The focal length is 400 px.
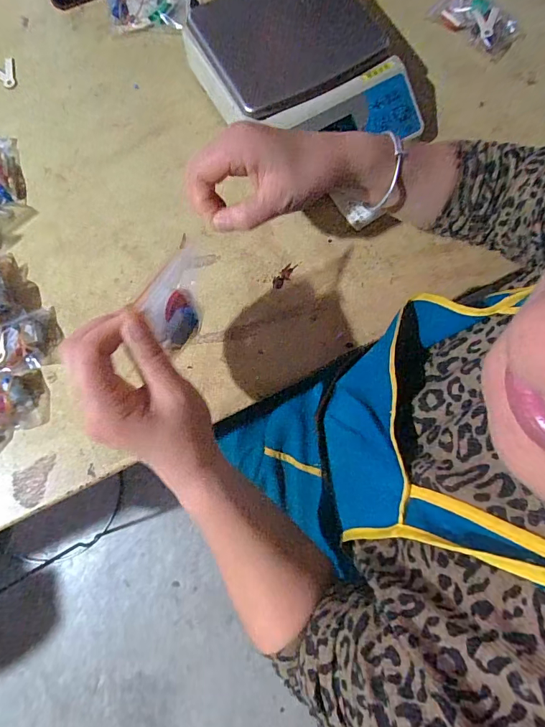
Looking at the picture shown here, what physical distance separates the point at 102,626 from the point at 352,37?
1.292 m

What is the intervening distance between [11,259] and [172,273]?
0.599ft

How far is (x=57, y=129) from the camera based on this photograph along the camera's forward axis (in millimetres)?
465

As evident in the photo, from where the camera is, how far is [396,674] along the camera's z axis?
220 millimetres

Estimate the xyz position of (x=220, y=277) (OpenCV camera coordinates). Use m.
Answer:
(-0.059, -0.099, 0.442)

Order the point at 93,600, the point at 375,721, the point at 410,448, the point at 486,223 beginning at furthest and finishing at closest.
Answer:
1. the point at 93,600
2. the point at 486,223
3. the point at 410,448
4. the point at 375,721

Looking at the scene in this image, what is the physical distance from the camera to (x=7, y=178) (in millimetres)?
441

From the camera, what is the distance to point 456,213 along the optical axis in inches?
14.83

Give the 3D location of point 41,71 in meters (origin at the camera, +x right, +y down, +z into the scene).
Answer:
(-0.294, -0.373, 0.475)

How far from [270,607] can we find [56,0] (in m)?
0.748

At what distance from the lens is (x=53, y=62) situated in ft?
1.565

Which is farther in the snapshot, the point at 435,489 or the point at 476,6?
the point at 476,6

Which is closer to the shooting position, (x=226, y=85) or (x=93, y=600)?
(x=226, y=85)

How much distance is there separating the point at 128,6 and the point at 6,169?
0.271 metres

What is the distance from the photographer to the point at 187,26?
412 millimetres

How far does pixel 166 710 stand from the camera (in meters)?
0.979

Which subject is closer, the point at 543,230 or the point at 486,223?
the point at 543,230

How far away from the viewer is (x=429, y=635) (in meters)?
0.216

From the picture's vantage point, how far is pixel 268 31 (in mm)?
473

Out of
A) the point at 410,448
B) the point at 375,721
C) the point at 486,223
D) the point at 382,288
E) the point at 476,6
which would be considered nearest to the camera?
the point at 375,721

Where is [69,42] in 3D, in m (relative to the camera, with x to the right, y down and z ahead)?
(-0.263, -0.416, 0.481)

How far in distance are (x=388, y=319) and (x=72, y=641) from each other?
1096 mm

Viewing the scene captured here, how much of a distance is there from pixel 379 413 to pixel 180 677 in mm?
997
